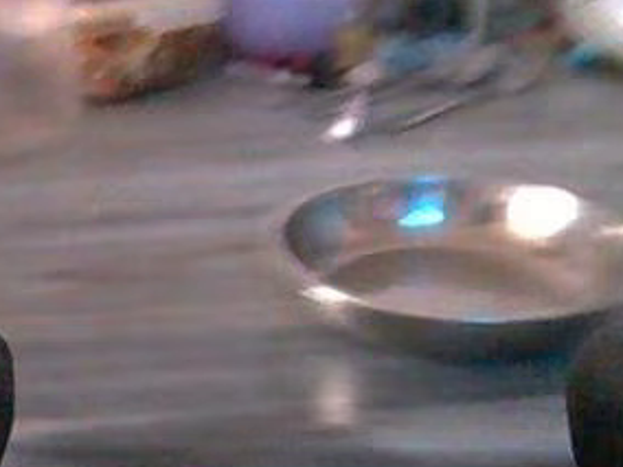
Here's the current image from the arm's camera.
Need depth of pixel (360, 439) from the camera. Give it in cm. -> The depth is 25.9 centimetres.
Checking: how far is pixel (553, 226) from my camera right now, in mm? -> Estimated at 346 millimetres.
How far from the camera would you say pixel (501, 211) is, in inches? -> It's about 14.1 inches away.
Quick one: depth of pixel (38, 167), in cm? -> 49.5 centimetres.
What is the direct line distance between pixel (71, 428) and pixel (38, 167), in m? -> It comes to 0.267 metres.
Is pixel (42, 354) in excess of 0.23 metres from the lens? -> yep
